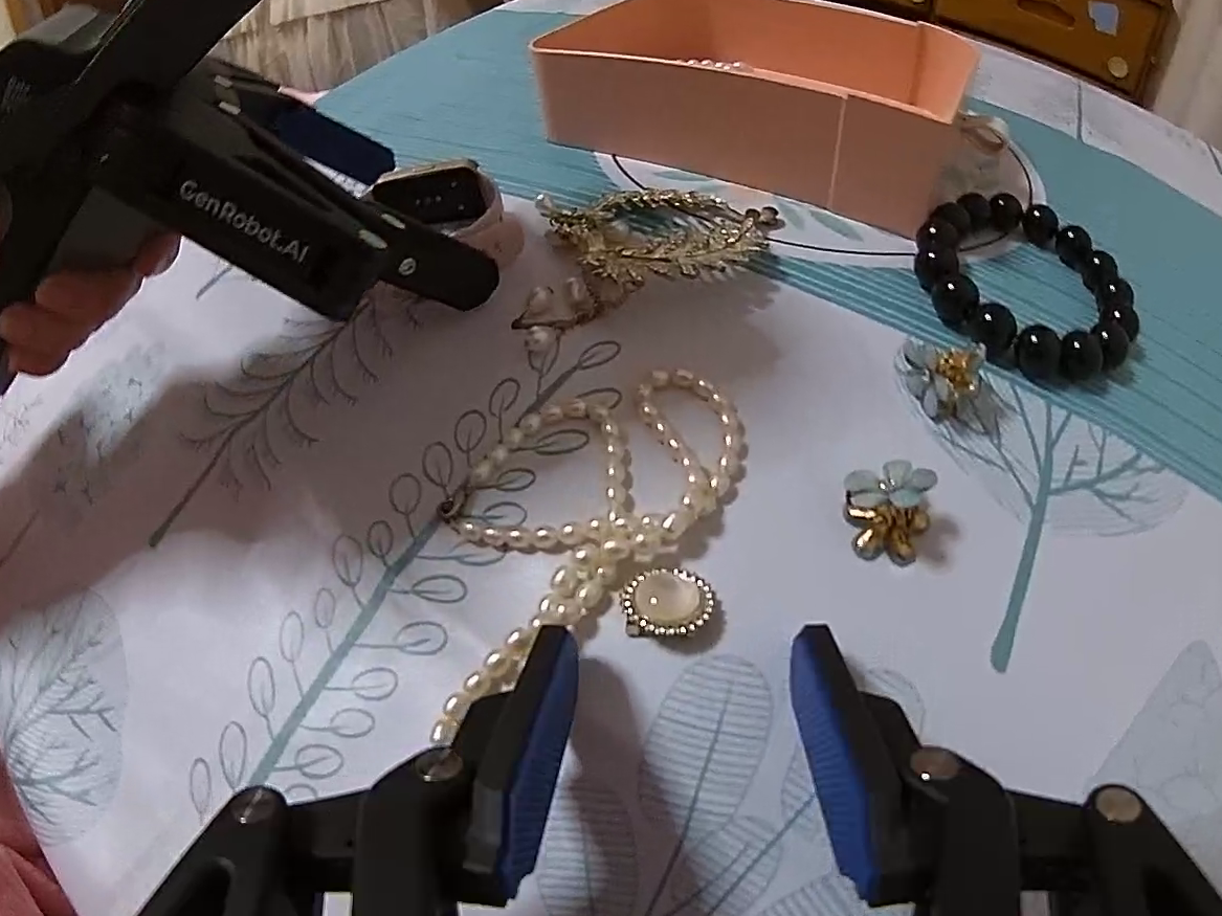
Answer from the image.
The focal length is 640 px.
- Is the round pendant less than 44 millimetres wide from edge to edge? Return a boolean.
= true
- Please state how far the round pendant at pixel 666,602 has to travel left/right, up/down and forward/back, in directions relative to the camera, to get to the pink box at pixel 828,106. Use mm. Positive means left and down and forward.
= -52, -150, 51
